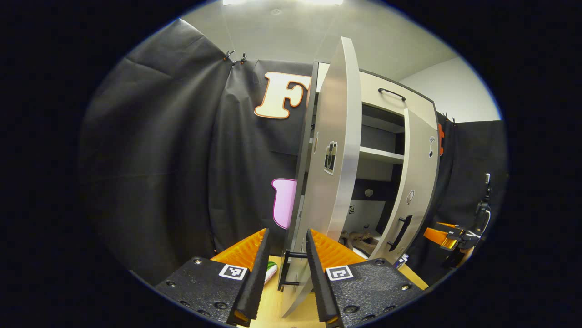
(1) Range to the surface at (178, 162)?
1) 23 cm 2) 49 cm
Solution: 2
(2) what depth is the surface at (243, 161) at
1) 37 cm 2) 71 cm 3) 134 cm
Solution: 2
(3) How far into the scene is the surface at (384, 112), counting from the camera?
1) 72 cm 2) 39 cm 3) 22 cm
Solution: 2
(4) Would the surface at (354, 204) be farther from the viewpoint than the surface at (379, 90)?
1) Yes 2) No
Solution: 1
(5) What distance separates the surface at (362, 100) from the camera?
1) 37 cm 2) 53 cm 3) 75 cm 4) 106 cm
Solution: 1
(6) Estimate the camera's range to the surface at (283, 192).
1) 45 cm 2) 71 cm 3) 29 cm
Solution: 2
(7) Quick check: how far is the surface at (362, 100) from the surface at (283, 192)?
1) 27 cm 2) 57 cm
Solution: 2
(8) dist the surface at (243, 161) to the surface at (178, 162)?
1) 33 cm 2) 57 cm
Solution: 1
